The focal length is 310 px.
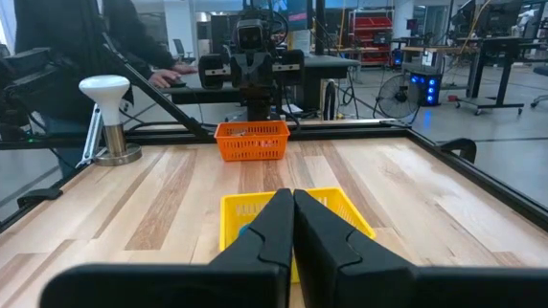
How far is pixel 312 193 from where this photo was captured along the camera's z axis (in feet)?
1.316

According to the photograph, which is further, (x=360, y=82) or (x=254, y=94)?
(x=360, y=82)

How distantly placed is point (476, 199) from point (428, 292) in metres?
0.540

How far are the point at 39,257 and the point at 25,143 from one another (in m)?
0.515

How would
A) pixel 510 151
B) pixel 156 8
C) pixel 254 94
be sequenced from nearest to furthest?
pixel 254 94, pixel 510 151, pixel 156 8

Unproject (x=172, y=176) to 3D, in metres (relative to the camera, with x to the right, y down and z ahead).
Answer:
(-0.190, 0.042, 0.579)

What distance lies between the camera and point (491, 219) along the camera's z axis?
0.437 meters

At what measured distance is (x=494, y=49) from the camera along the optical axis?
405.7 cm

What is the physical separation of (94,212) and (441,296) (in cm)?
51.9

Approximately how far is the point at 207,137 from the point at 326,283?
70.8cm

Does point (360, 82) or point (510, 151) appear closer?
point (510, 151)

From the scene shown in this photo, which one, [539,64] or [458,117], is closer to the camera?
[458,117]

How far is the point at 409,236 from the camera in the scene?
401 mm

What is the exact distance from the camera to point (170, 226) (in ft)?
1.400

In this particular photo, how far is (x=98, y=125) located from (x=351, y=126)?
604 millimetres

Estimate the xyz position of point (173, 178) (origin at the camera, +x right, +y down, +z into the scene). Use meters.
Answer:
(-0.187, 0.045, 0.574)

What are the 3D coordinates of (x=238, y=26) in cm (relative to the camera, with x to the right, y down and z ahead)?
(-6.4, -22.8, 54.7)

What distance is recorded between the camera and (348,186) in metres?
0.538

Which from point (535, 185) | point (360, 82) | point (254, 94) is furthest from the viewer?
point (360, 82)

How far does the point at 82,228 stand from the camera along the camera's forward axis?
42.2 centimetres

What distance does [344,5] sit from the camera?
4.596m

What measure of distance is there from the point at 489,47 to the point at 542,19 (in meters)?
0.948

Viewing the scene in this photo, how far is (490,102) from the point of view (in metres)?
4.396
